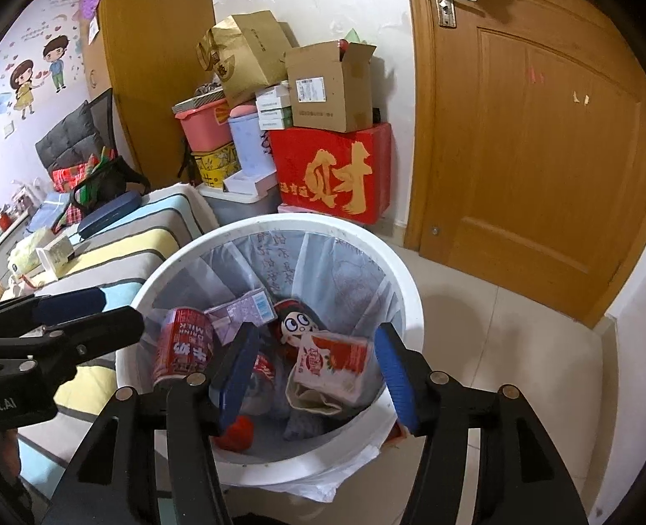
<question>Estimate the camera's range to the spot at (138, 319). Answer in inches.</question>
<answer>3.7 inches</answer>
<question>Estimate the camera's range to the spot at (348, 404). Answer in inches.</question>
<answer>6.7 inches</answer>
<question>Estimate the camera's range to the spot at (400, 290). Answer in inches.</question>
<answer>6.7 inches</answer>
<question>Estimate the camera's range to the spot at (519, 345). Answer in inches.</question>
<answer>23.8 inches</answer>
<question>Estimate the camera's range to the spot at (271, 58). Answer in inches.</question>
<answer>23.4 inches</answer>
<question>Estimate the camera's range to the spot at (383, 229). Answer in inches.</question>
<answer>38.7 inches</answer>
